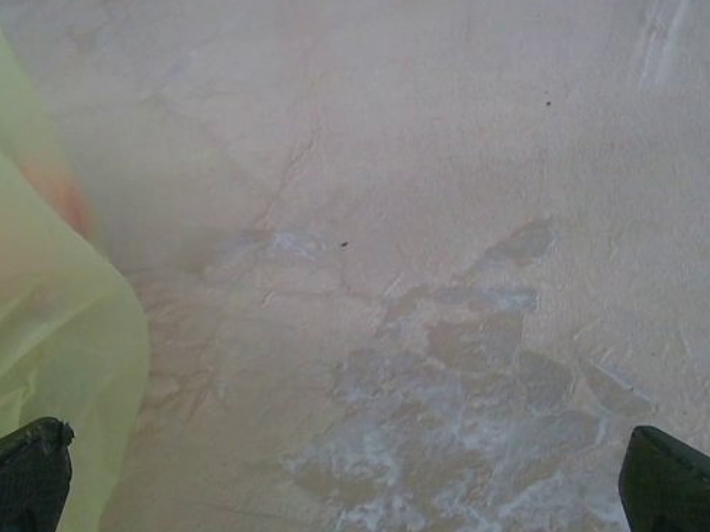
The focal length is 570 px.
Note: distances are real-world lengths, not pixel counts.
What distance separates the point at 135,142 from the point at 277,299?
0.363ft

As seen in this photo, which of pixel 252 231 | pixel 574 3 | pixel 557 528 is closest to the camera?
pixel 557 528

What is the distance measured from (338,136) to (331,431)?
0.405ft

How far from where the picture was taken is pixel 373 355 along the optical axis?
172 millimetres

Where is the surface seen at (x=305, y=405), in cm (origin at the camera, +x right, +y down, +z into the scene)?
(-1.4, 4.0, 16.4)

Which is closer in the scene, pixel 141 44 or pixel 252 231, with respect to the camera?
pixel 252 231

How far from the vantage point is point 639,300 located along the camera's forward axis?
174 mm

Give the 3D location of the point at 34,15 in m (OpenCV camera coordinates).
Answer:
(-0.187, -0.146, 0.324)

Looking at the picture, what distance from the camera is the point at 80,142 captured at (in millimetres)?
248

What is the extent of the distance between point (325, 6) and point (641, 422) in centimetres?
24.6

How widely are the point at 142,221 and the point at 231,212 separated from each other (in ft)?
0.113

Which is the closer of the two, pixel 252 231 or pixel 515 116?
pixel 252 231

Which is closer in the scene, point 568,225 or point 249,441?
point 249,441

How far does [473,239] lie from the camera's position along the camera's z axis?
19.5 centimetres

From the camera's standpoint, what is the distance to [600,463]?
147mm

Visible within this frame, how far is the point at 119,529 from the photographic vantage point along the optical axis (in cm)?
14.8

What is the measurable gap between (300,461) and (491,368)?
0.060 m

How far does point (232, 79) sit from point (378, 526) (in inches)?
8.13

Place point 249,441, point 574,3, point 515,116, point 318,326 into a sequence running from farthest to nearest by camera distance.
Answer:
point 574,3 > point 515,116 > point 318,326 > point 249,441

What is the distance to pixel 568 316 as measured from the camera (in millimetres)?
174

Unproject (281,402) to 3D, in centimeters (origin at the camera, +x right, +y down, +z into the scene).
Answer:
(-2.1, 4.0, 16.6)

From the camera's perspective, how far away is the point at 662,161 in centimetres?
20.8

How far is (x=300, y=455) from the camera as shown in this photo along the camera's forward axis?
0.156 metres
